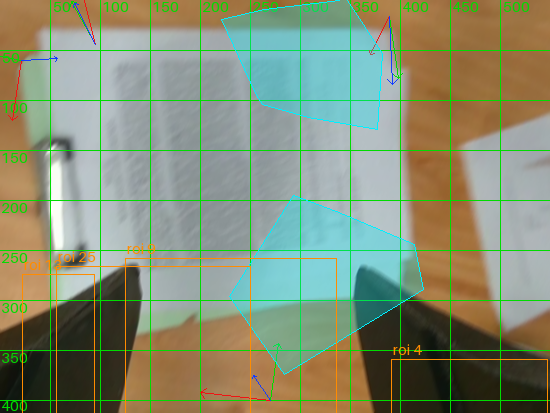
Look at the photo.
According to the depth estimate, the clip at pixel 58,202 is 335 mm from the camera.
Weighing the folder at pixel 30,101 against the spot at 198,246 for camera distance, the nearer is the folder at pixel 30,101.
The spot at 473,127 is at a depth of 472 mm.
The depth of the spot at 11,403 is 66 mm.
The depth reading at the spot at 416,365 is 95 mm.
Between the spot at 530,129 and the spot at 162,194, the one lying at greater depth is the spot at 530,129.
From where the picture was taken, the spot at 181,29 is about 361 mm away.
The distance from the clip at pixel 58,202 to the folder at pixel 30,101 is 76 mm.
